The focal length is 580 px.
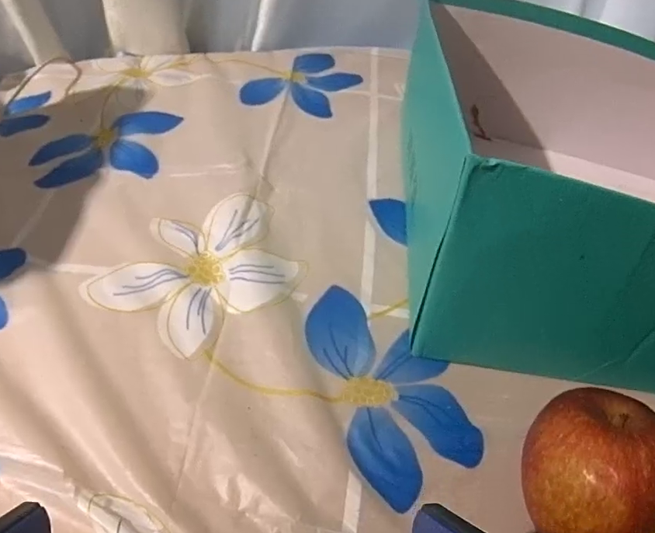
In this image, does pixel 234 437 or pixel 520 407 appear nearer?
pixel 234 437

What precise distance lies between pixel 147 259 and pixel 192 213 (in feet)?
0.138

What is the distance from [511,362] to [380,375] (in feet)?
0.203

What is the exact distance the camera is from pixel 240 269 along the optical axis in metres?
0.286

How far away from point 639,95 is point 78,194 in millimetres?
381

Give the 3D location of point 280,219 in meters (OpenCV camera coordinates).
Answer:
(-0.025, -0.026, 0.320)

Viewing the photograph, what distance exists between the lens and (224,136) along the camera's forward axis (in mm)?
376

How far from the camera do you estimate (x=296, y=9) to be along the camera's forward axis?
1.516 ft

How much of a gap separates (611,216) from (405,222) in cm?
15.0

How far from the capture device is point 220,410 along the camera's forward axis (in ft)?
0.764

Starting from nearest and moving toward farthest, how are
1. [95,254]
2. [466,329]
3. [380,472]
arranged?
[380,472]
[466,329]
[95,254]

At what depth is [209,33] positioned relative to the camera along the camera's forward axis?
47.7 cm

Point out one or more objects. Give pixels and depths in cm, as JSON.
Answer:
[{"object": "red apple", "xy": [598, 474], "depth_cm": 17.1}]

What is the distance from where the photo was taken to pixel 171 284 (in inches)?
11.02

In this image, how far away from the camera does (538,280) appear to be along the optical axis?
0.219m

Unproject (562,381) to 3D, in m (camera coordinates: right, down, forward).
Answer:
(0.115, 0.050, 0.261)

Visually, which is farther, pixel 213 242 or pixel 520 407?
pixel 213 242

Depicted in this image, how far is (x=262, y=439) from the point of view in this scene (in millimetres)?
225
